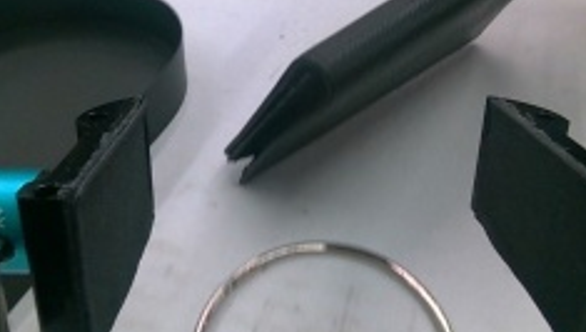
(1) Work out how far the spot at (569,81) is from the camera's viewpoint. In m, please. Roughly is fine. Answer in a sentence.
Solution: Measured from the camera, the spot at (569,81) is 0.31 metres away.
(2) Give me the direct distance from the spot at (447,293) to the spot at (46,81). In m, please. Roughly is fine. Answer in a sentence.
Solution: The distance from the spot at (447,293) to the spot at (46,81) is 0.23 metres.
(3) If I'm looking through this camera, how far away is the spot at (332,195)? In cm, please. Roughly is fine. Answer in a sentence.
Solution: The distance between the lens and the spot at (332,195) is 24 centimetres.
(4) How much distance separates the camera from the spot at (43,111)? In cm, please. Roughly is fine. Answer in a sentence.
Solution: The spot at (43,111) appears at a camera distance of 27 centimetres.
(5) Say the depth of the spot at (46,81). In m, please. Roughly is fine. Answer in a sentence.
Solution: The spot at (46,81) sits 0.29 metres from the camera.
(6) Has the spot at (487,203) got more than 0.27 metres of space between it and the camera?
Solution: No.
